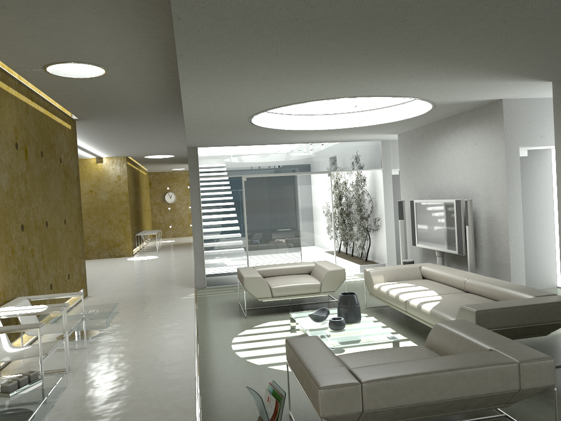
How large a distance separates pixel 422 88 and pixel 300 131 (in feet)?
9.89

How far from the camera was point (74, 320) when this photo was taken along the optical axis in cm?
550

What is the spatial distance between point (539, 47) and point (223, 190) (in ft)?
21.1

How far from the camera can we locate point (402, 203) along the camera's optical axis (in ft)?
28.0

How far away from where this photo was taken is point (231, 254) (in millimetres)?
9437

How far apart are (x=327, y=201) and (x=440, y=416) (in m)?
6.88

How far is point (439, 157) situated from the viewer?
7.65 metres

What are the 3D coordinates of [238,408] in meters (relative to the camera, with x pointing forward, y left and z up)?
(3.81, 0.33, -1.55)

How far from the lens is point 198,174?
9.30 metres

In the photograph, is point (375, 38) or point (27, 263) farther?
point (27, 263)

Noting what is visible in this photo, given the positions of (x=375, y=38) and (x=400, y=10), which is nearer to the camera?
(x=400, y=10)

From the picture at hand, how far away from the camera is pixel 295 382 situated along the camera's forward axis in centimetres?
429

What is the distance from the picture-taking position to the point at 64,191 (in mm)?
8004

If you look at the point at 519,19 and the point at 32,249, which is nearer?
the point at 519,19

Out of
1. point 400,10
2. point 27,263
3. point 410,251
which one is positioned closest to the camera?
point 400,10

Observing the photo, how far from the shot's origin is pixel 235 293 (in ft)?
28.1

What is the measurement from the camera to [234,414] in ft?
12.2

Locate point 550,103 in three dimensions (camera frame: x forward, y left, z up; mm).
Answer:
(6144, -3419, 1354)

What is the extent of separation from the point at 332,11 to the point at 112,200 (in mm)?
14277

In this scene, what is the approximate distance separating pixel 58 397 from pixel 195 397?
1.07 meters

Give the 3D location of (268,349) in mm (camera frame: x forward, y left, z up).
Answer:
(5267, 134, -1506)

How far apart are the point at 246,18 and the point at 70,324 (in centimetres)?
404

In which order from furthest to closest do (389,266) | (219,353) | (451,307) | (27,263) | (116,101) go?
(116,101) → (389,266) → (27,263) → (219,353) → (451,307)
